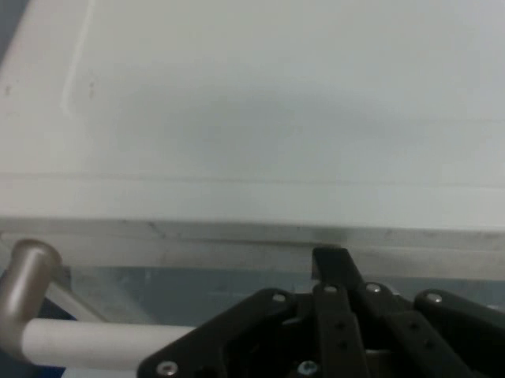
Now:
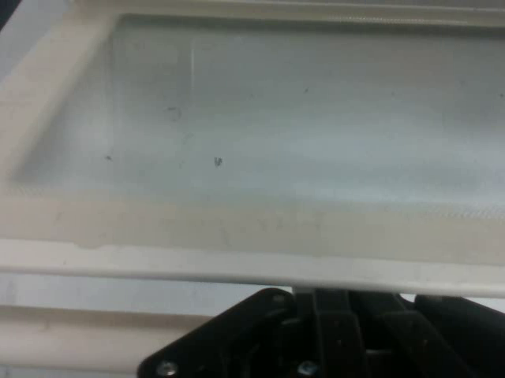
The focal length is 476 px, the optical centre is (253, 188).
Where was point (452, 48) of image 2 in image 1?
out of view
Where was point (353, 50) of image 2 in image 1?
out of view
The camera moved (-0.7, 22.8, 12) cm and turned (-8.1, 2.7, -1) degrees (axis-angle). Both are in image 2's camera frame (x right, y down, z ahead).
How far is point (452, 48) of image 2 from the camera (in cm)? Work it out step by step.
In image 1: out of view, so can't triangulate
Depth by eye: about 35.3 cm
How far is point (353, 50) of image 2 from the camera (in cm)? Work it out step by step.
In image 1: out of view, so can't triangulate
Depth by eye: about 35.4 cm
